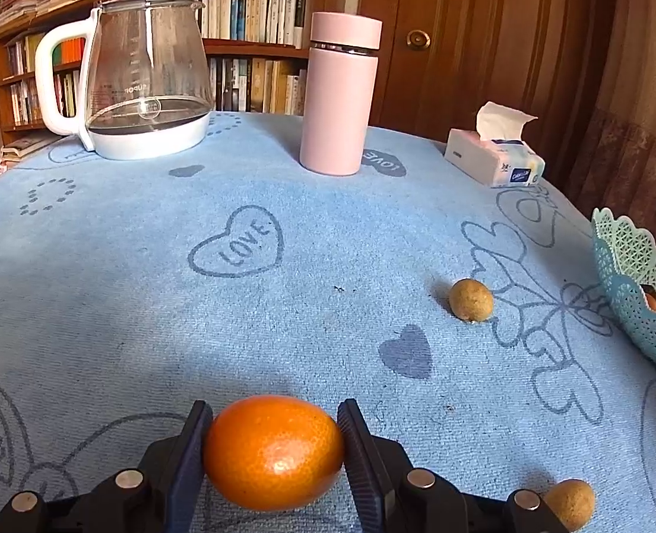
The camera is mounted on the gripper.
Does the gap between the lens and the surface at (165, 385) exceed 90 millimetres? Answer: Yes.
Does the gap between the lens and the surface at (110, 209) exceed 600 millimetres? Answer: No.
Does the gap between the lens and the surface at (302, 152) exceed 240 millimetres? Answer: Yes.
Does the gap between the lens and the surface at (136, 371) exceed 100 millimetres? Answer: Yes.
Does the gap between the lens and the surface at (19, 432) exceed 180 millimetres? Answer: No.
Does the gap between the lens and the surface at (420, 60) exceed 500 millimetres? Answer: Yes.
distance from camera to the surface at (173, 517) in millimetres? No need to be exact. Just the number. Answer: 58
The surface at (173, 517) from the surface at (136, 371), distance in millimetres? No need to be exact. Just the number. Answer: 102
